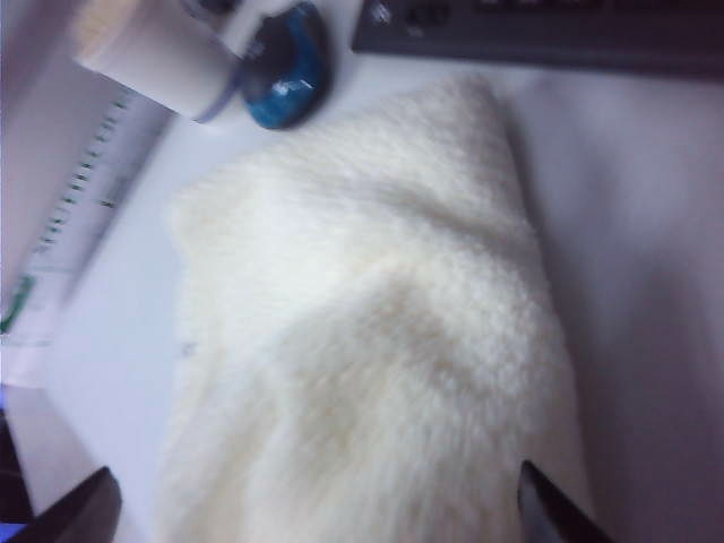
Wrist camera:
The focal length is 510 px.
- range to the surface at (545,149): 7.5 in
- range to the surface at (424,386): 5.1 in
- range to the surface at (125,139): 20.6 in
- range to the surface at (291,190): 7.5 in
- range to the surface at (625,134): 6.8 in
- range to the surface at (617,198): 6.5 in
